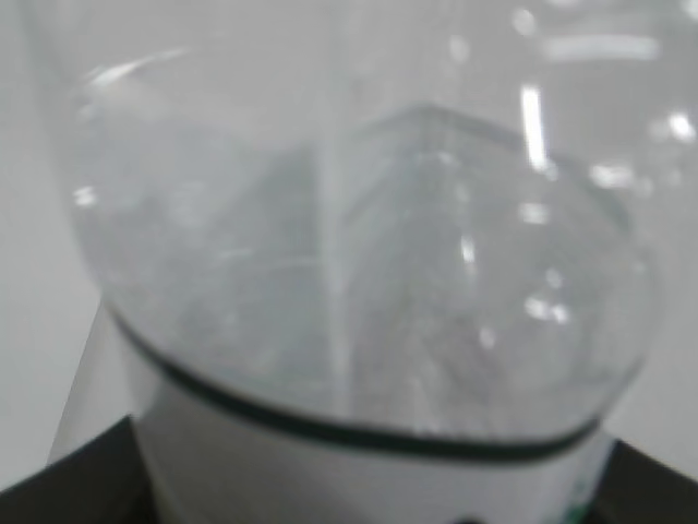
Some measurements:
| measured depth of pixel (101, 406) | 43.0 centimetres |
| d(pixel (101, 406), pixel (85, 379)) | 2.8 centimetres |
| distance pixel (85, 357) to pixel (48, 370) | 4.1 centimetres |
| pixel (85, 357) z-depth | 44.6 centimetres |
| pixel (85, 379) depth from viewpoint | 44.0 centimetres |
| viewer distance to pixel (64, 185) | 40.5 centimetres |
